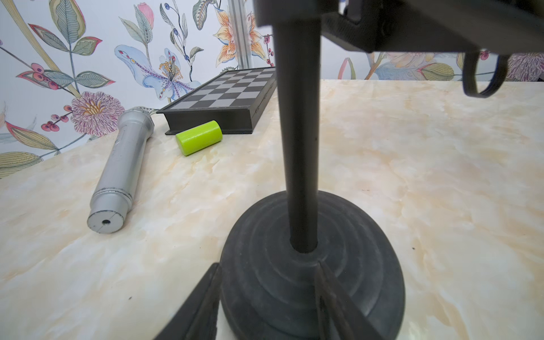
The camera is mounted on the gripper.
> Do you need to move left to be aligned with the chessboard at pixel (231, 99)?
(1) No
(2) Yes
(2)
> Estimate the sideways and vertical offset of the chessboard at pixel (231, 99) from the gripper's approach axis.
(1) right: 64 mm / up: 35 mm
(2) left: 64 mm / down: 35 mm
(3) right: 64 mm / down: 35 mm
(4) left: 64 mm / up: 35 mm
(4)
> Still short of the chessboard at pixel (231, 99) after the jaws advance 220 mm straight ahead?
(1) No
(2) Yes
(2)
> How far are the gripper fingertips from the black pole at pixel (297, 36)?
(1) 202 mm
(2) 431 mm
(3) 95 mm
(3)
